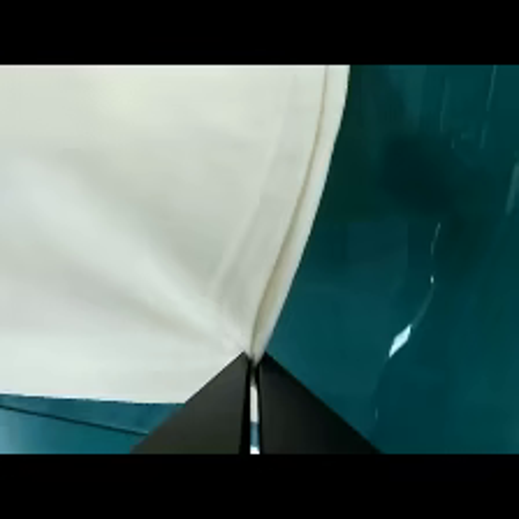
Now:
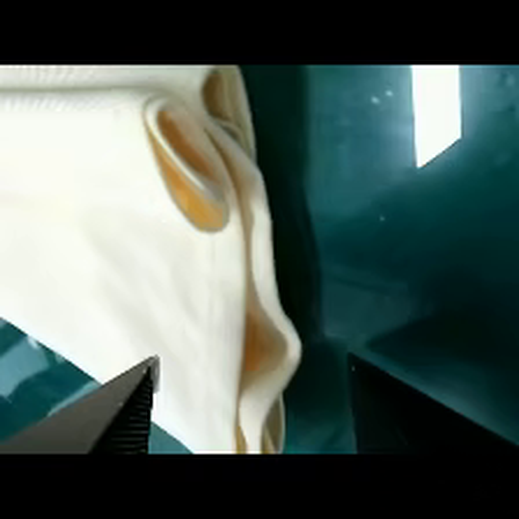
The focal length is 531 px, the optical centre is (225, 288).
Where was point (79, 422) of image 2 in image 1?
on the gripper
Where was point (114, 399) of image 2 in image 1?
on the gripper
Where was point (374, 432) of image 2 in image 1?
on the gripper
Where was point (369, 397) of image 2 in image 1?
on the gripper
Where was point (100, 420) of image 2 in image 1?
on the gripper
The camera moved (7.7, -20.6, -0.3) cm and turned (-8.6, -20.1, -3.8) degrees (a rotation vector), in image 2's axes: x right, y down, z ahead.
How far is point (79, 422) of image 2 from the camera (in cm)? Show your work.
Match in image 1: it moves with the camera, so can't triangulate
Depth by eye ≈ 11.6 cm
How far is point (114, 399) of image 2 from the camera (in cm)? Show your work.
Match in image 1: it moves with the camera, so can't triangulate
Depth by eye ≈ 12.9 cm
